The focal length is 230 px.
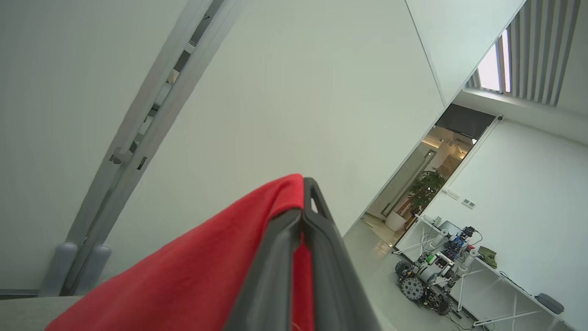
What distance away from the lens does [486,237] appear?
2.605 meters

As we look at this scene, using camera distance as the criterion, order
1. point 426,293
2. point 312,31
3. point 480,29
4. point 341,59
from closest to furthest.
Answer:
point 312,31 → point 341,59 → point 480,29 → point 426,293

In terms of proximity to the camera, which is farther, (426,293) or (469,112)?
(469,112)

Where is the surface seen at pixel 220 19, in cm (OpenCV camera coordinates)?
(-14.6, -28.9, 43.6)

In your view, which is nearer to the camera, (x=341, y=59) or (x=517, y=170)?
(x=341, y=59)

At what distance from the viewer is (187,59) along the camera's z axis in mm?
451

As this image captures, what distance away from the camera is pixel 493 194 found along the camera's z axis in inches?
105.40

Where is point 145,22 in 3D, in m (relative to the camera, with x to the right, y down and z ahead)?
(-0.264, -0.255, 0.386)

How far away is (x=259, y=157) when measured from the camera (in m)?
0.654

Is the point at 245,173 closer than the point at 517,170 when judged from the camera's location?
Yes

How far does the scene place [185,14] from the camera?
0.410 m

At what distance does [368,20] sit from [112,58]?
24.34 inches

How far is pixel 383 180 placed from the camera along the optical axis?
1104mm

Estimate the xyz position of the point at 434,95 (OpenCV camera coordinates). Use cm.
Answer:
(63.8, -31.5, 100.9)

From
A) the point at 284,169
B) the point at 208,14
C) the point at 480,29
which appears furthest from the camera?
the point at 480,29

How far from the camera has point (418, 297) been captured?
81.82 inches

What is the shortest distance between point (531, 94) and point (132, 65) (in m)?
3.521

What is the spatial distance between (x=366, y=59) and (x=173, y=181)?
651mm

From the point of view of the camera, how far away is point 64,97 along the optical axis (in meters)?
0.376

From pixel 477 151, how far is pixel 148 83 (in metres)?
3.736

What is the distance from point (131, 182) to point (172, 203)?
0.363ft

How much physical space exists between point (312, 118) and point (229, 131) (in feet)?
0.824

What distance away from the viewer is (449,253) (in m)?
2.293
